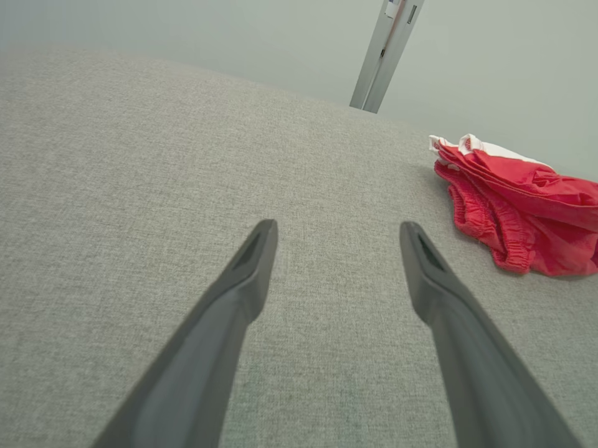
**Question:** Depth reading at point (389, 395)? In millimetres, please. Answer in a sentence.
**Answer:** From where the picture was taken, point (389, 395) is about 159 millimetres away.

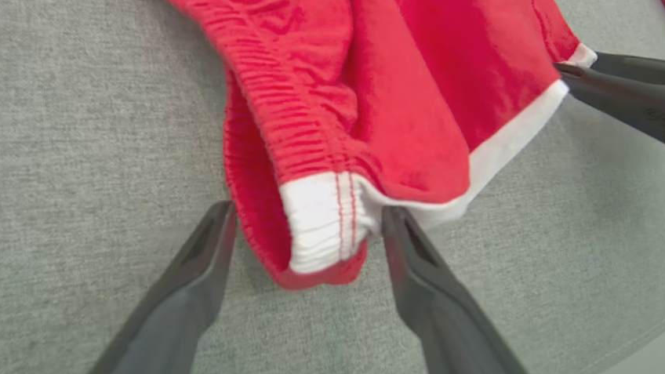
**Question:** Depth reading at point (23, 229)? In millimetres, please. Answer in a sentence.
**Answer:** From where the picture was taken, point (23, 229) is about 97 millimetres away.

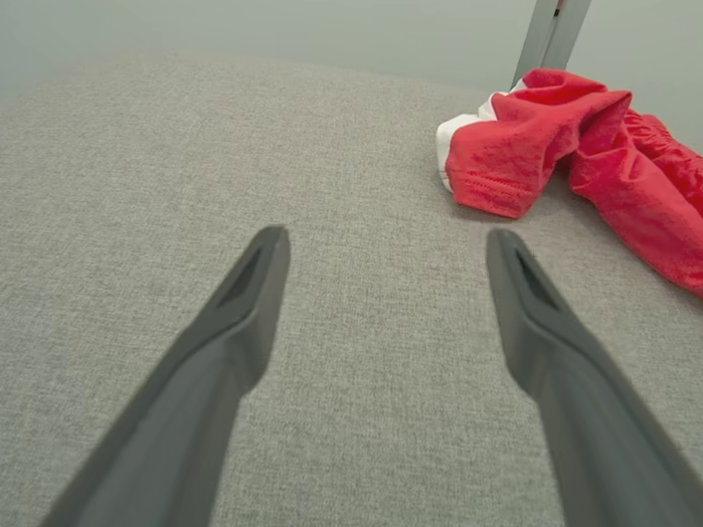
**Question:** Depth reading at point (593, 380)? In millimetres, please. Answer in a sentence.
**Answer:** From where the picture was taken, point (593, 380) is about 72 millimetres away.

